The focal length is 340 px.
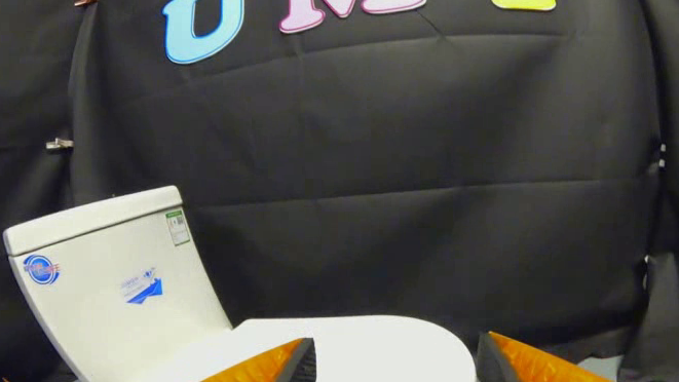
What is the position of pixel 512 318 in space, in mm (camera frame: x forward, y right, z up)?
(704, 419, -370)

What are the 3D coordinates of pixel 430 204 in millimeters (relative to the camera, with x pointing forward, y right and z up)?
(717, 199, -35)

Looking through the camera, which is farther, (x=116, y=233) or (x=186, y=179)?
(x=186, y=179)

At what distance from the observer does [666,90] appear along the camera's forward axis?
18.81 inches

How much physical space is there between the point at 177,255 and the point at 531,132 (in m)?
0.761

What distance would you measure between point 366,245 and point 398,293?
156mm

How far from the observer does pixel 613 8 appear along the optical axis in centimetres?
49.9

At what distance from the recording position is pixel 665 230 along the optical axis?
1.760ft

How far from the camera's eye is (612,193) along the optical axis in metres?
0.593

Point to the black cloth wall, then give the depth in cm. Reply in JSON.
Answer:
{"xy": [397, 177], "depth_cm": 72.7}

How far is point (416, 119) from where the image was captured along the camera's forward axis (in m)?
0.696

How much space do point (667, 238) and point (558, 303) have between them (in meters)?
0.357

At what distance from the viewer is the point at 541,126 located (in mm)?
622

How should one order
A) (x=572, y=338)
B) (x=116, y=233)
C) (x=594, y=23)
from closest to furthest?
(x=116, y=233), (x=594, y=23), (x=572, y=338)

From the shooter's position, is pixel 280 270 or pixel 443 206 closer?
pixel 443 206

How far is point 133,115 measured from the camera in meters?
0.908

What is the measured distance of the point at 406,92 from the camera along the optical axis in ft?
2.271

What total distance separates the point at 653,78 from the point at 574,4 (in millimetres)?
291

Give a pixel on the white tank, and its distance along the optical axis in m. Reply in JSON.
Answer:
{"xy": [115, 290], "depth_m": 0.403}
